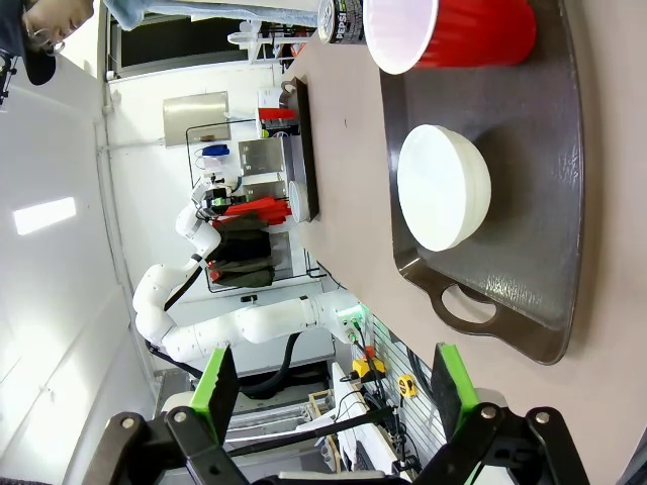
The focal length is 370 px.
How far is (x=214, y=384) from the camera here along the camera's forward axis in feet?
0.370

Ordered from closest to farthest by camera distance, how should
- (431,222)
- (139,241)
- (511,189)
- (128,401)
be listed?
1. (511,189)
2. (431,222)
3. (128,401)
4. (139,241)

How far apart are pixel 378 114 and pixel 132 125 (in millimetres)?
3863

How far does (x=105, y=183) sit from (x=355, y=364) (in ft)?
11.273

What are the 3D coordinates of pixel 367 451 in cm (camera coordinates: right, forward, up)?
(15.1, 114.6, -70.1)

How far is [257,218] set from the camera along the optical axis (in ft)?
13.510

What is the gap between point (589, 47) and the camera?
171 mm

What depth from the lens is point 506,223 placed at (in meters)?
0.297

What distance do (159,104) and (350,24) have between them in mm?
3987

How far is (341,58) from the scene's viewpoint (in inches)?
24.33

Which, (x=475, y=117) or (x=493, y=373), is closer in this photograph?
(x=475, y=117)

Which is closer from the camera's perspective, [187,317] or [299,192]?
[299,192]

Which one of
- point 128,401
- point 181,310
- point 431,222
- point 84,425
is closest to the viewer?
point 431,222

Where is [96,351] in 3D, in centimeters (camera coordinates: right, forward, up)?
(-202.4, 273.9, -89.4)

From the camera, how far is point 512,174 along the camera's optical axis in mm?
277

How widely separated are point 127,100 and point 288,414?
4.071 m

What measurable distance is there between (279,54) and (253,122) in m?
0.836

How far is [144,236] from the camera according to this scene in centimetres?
377.4

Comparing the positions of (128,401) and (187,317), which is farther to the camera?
(187,317)

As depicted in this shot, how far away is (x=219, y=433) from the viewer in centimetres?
10.6

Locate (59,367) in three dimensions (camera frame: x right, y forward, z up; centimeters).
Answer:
(-192.1, 206.8, -84.6)

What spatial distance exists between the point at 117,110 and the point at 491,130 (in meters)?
4.195

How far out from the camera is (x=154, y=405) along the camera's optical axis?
389.0 cm
